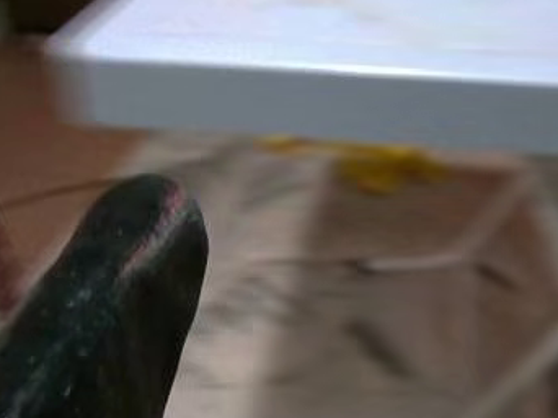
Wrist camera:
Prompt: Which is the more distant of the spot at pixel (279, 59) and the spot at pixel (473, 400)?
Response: The spot at pixel (473, 400)

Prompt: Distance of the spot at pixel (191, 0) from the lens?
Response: 41.9 centimetres

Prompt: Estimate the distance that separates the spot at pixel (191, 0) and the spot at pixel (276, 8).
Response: 5.4 centimetres

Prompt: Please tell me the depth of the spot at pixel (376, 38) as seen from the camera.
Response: 36.3 centimetres

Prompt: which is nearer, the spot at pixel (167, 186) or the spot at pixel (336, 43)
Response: The spot at pixel (167, 186)

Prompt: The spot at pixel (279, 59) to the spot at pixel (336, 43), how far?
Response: 3.3 centimetres

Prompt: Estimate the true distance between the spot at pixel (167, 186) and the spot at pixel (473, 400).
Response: 97.2 centimetres

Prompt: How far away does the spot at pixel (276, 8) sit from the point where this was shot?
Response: 40.6 centimetres

